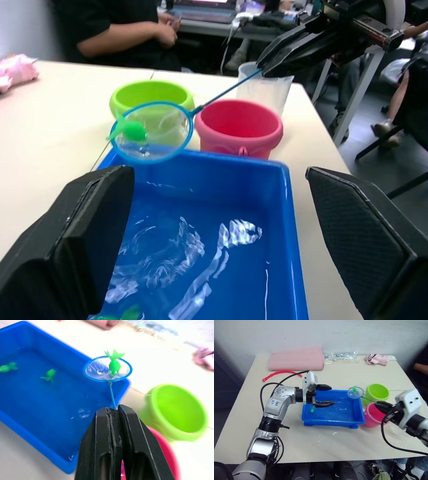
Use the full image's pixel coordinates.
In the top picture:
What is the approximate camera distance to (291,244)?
7.60 inches

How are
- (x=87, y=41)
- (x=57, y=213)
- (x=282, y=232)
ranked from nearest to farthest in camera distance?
(x=57, y=213)
(x=282, y=232)
(x=87, y=41)

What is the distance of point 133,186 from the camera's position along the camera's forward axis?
3.98 inches

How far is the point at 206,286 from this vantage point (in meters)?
0.221

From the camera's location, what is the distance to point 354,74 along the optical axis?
1.492 meters

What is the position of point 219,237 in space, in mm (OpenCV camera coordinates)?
(6, 77, 264)

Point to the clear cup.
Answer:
[269,90]

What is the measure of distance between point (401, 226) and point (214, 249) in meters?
0.208

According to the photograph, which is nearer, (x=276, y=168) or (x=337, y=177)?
(x=337, y=177)

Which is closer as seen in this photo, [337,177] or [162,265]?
[337,177]

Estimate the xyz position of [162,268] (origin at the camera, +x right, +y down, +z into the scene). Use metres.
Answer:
(-0.045, 0.096, 0.232)

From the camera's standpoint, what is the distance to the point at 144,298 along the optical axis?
0.210 metres

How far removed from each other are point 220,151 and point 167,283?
139 millimetres

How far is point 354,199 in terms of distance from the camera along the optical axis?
0.233 ft

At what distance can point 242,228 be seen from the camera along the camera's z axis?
0.275 meters

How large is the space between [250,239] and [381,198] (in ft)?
0.682

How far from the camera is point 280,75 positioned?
0.229 m

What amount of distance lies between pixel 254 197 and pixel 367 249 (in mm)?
221

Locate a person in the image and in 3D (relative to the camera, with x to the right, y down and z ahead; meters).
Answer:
(127,30), at (-0.289, -0.440, 0.871)
